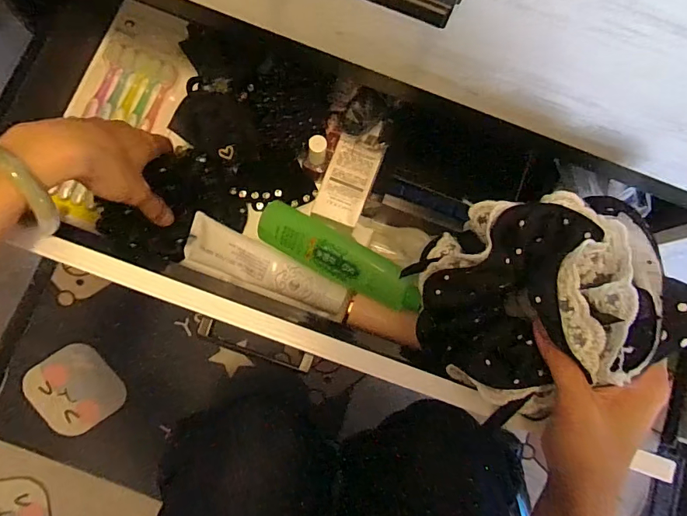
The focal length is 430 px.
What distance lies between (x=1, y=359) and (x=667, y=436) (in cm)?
115.0

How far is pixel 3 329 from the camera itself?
0.724 m

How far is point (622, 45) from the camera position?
23.0 cm

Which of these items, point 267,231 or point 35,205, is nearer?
point 35,205

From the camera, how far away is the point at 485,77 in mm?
284

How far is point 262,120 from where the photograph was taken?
1.452 ft

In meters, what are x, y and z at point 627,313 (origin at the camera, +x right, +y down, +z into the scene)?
(0.156, 0.031, 0.239)

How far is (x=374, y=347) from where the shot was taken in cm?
43.7

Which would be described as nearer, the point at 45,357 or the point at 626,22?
the point at 626,22

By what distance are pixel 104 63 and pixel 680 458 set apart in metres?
1.099

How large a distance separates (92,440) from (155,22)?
2.152 ft

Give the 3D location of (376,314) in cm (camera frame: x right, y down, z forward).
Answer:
(3.3, 5.6, 43.3)

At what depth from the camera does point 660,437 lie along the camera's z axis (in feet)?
2.509

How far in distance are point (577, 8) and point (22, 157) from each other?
1.058ft

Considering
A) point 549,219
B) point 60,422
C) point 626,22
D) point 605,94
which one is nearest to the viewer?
point 626,22

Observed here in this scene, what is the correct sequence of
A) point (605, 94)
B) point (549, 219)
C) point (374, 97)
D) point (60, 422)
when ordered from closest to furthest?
point (605, 94) → point (549, 219) → point (374, 97) → point (60, 422)

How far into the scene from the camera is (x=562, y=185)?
1.399 feet

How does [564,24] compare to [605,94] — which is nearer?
[564,24]

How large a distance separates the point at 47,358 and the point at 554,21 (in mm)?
850

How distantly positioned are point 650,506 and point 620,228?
0.788 m

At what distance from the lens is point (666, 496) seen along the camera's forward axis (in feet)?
2.578

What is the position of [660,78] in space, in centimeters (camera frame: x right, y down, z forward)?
(17.6, -9.9, 24.1)

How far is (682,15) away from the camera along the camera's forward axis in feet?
0.663
